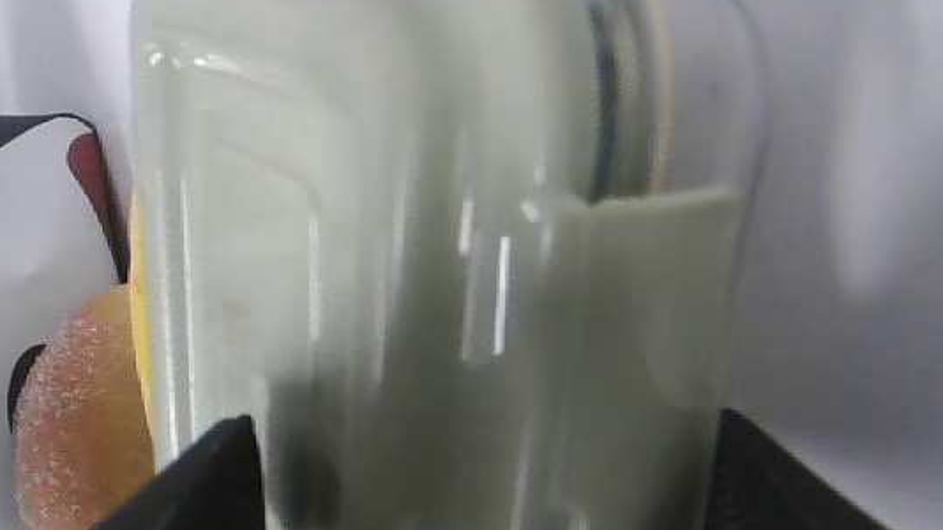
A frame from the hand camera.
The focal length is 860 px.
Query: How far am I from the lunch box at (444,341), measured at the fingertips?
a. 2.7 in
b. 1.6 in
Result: b. 1.6 in
